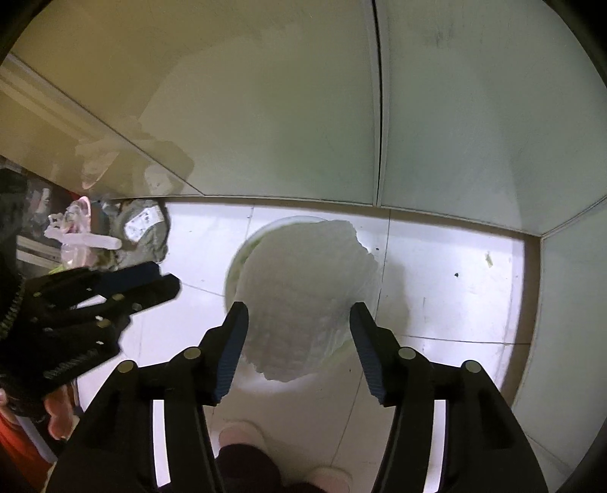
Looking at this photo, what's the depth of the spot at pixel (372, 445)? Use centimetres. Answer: I'd estimate 30.7 cm.
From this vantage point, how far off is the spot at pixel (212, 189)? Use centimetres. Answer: That's 38.5 cm.
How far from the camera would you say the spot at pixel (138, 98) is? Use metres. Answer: 0.148 m, roughly.
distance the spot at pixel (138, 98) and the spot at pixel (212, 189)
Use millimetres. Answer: approx 240 mm
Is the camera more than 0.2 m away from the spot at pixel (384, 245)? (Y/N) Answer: Y.
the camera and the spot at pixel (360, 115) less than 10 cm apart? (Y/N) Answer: N.
